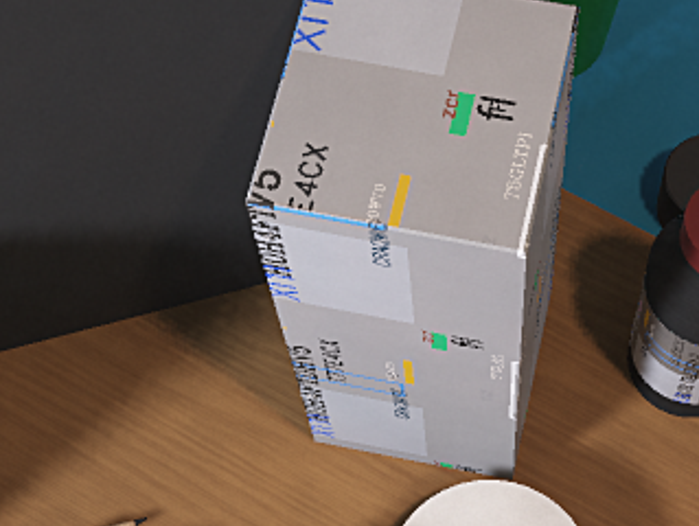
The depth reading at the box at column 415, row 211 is 42 cm.
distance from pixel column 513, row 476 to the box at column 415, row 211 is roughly 19 cm
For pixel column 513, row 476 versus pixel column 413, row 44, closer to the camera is pixel column 413, row 44.
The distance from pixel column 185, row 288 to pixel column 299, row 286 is 15 cm.
